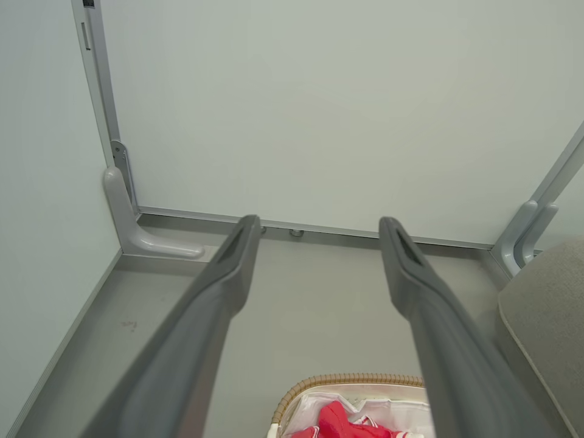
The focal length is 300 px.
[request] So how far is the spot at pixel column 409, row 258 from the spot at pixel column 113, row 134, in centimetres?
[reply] 65.6 cm
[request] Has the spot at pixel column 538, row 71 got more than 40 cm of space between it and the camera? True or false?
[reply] True
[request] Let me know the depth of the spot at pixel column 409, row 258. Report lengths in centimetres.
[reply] 8.4 cm
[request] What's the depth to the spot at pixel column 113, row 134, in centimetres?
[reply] 58.7 cm
